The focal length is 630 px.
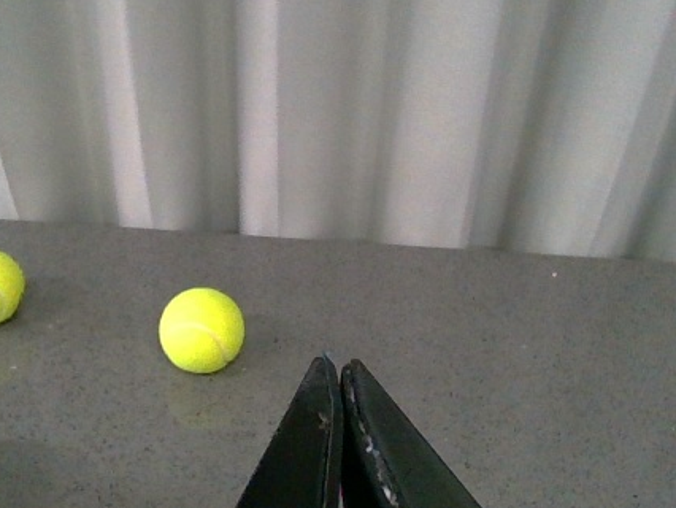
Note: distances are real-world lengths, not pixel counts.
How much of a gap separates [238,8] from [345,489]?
0.58 metres

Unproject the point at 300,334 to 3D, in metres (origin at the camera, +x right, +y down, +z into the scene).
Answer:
(-0.034, 0.072, 0.572)

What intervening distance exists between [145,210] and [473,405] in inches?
16.11

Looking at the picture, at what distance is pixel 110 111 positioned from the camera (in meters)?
0.64

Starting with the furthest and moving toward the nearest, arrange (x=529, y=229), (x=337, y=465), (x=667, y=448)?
1. (x=529, y=229)
2. (x=667, y=448)
3. (x=337, y=465)

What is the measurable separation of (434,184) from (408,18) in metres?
0.18

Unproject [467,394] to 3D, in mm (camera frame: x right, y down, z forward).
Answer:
(103, 113, 526)

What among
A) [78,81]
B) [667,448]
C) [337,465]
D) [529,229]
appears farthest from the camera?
[529,229]

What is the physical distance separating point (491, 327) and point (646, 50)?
29.8 cm

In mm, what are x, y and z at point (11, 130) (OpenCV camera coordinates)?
(-350, -132, 642)

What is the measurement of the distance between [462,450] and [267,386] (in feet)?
0.51

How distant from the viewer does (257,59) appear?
611 millimetres

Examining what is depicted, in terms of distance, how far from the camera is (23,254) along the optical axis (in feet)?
2.10

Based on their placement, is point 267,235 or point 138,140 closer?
point 138,140

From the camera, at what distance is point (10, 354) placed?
0.51 metres

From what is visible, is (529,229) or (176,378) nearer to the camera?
(176,378)

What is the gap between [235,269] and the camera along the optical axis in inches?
25.83

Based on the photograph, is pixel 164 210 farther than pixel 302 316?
Yes

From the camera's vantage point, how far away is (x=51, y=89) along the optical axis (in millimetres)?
650

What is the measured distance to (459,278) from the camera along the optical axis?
0.68 metres

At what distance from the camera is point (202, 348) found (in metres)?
0.49

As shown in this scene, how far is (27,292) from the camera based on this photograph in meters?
0.59

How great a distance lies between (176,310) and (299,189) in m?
0.25
